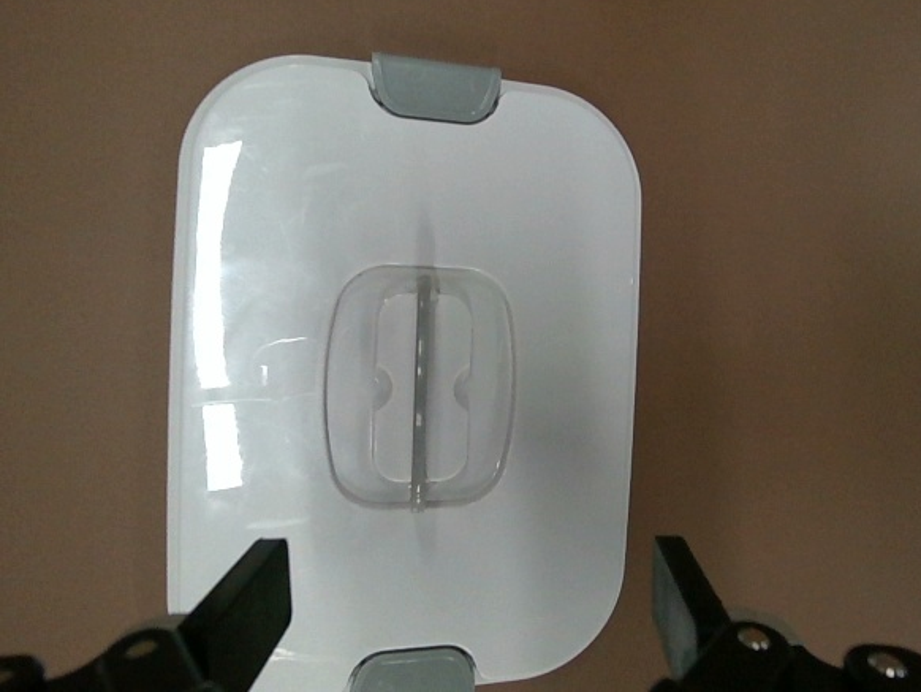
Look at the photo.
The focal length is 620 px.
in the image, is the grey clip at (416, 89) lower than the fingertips No.
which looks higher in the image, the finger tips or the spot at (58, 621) The finger tips are higher in the image.
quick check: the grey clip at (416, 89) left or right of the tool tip Pretty sure it's left.
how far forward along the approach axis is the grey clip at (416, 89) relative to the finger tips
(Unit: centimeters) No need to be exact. 15 cm in the pointing direction.
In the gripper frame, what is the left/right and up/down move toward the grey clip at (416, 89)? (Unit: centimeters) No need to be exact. It's 4 cm to the left and 16 cm up in the gripper's frame.
